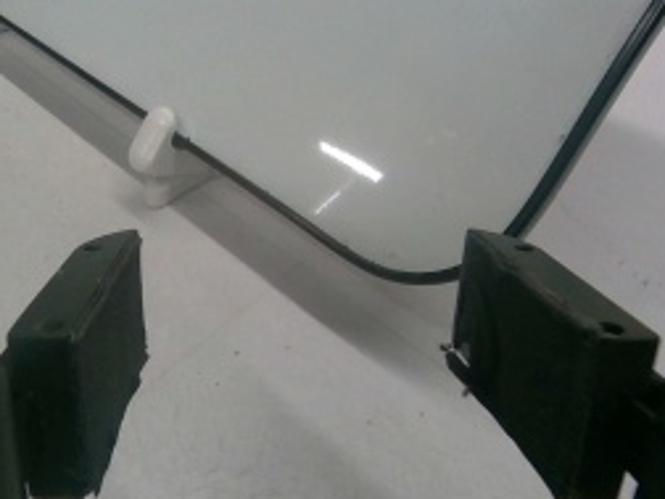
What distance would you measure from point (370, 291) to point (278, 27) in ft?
0.28

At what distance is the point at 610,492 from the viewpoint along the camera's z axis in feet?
0.25

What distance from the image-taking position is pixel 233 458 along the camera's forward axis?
145 millimetres

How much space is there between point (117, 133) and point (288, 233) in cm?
9.1

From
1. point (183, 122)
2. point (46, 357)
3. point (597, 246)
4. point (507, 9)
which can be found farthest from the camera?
point (597, 246)

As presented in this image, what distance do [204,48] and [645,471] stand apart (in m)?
0.16

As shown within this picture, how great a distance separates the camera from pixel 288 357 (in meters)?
0.17

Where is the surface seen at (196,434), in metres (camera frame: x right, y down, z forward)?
(-0.036, 0.049, 0.148)

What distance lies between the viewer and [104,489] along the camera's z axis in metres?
0.14

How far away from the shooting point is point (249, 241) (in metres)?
0.19

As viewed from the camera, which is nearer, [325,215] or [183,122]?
[325,215]

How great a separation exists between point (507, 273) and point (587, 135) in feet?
0.21

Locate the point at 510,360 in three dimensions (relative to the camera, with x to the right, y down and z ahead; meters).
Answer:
(0.025, 0.016, 0.088)

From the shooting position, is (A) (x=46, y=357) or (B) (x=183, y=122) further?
(B) (x=183, y=122)

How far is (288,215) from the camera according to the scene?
0.549ft

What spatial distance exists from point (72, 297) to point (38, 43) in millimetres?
196

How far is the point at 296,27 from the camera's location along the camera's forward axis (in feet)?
0.54

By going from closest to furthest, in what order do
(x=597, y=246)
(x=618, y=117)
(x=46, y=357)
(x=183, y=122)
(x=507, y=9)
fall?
(x=46, y=357)
(x=507, y=9)
(x=183, y=122)
(x=597, y=246)
(x=618, y=117)

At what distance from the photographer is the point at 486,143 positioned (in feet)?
0.47

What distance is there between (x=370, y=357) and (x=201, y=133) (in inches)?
3.43

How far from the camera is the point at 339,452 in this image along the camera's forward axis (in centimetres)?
14.9

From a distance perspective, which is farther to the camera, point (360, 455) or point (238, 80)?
point (238, 80)

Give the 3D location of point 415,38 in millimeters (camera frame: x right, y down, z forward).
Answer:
(21, -54, 150)
